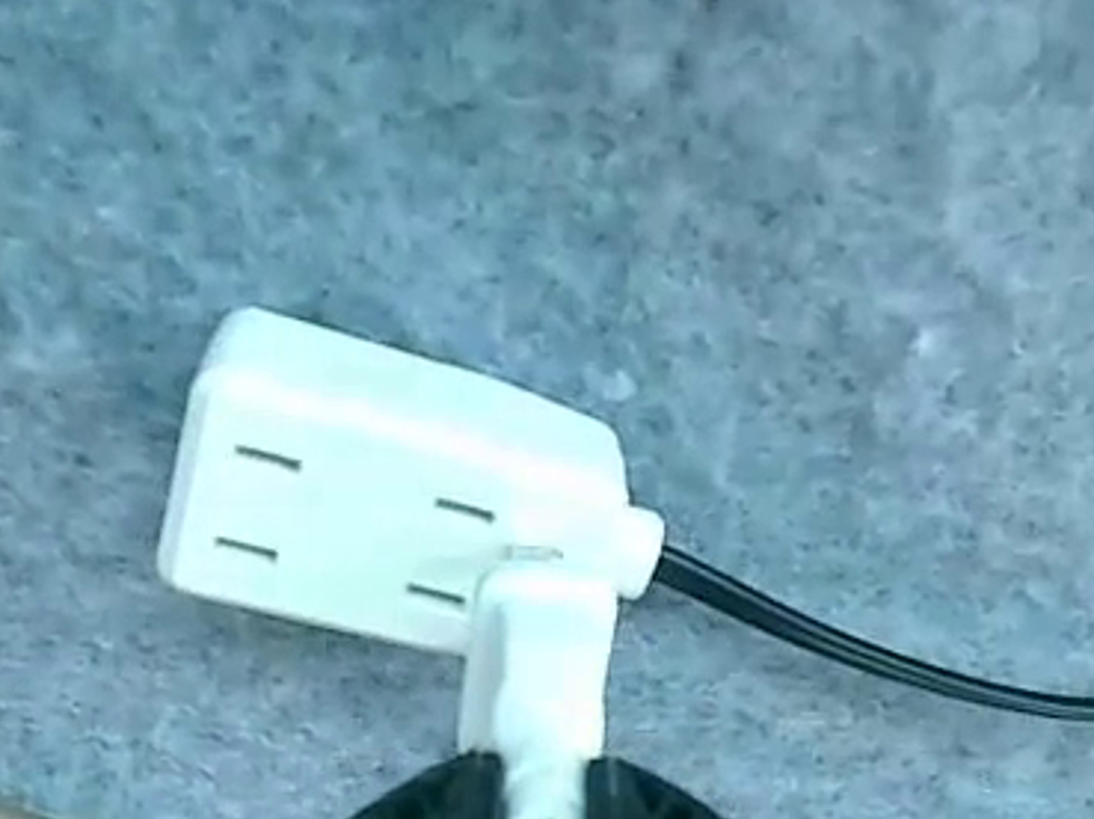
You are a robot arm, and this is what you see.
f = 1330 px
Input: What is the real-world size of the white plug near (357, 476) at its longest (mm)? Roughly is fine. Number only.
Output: 54
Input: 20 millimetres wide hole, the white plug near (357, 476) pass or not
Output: No
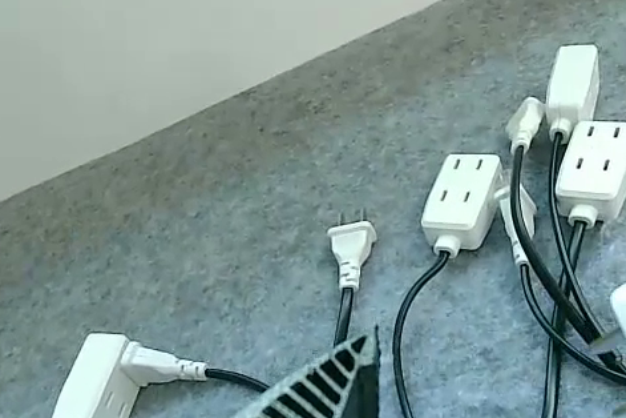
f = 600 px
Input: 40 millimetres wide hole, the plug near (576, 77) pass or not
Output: Yes
